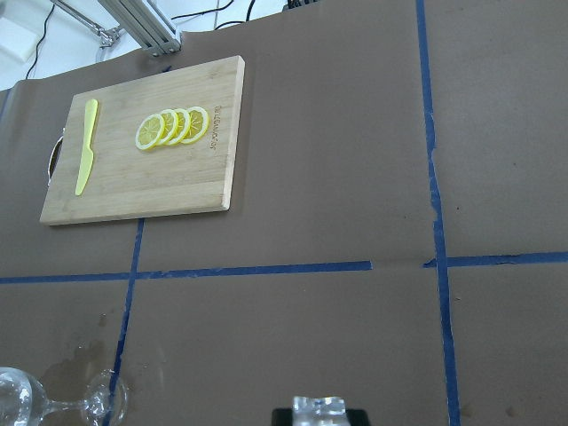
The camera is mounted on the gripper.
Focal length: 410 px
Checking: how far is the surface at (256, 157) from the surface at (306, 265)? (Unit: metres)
0.169
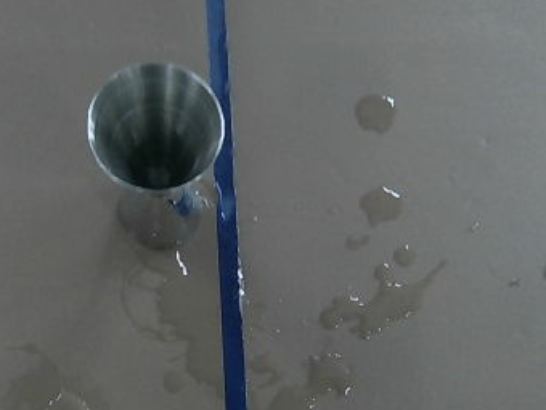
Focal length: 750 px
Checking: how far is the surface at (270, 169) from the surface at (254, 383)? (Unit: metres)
0.109
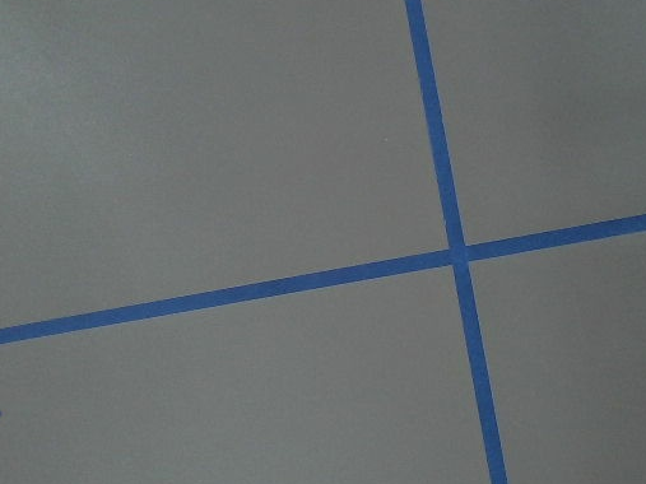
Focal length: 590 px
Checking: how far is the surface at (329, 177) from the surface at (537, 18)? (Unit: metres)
0.160
